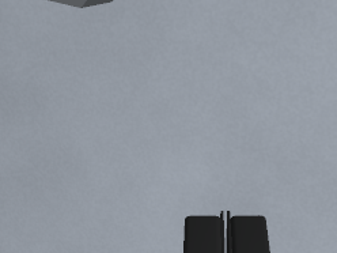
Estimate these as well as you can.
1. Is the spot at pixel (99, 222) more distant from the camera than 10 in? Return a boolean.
False
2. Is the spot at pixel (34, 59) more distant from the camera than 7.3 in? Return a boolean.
False
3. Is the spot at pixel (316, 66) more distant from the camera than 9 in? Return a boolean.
False
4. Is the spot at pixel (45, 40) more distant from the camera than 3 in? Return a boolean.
True
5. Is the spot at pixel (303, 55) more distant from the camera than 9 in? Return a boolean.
False
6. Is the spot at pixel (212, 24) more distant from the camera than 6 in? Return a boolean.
False
